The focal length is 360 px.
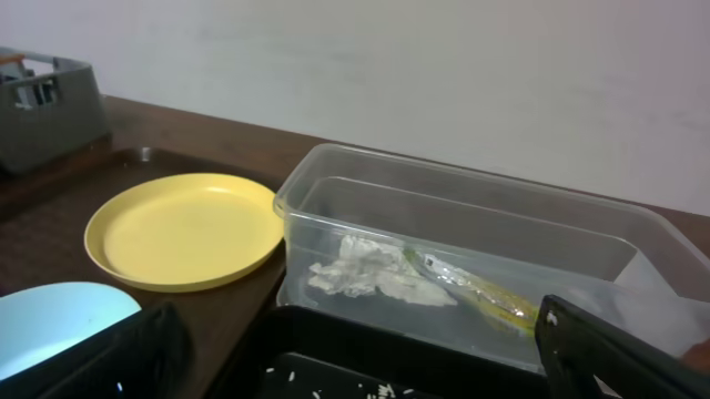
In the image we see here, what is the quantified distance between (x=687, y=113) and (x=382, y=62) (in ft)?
1.399

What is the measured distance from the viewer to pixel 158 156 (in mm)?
485

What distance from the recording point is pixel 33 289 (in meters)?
0.228

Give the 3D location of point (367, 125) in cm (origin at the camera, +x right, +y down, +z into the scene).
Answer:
(2.7, -12.1, 60.4)

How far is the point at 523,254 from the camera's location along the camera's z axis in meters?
0.363

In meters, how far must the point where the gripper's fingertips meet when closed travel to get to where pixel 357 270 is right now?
0.174

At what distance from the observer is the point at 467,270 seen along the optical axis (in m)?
0.244

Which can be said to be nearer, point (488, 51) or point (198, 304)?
point (198, 304)

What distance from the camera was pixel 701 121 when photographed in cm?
48.8

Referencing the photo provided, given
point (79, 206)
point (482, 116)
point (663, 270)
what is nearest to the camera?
point (663, 270)

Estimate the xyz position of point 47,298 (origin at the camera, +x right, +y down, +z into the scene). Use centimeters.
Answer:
(-19.8, 6.6, 23.2)

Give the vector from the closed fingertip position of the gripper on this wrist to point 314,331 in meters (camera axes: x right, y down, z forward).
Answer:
(-0.026, 0.061, 0.162)

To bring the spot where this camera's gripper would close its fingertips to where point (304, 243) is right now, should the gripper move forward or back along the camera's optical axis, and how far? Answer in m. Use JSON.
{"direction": "forward", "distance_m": 0.170}

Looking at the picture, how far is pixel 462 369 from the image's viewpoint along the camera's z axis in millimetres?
243

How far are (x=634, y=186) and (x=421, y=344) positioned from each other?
0.505m

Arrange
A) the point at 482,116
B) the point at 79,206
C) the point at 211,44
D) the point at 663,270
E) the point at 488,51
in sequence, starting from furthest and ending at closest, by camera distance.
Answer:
1. the point at 211,44
2. the point at 482,116
3. the point at 488,51
4. the point at 79,206
5. the point at 663,270

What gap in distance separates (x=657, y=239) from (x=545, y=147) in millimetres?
280

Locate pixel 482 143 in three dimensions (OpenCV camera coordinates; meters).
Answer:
(0.208, -0.086, 0.572)

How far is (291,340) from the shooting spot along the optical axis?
0.260 metres

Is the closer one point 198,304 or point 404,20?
point 198,304

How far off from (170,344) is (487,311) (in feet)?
0.744

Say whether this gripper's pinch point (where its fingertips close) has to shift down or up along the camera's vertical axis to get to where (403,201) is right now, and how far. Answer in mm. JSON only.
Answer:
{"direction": "up", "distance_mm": 31}

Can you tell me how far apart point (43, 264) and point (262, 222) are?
7.48 inches

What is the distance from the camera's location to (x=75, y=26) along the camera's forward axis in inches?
25.40

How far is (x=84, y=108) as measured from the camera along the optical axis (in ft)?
1.662

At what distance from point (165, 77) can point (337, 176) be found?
48.6 cm
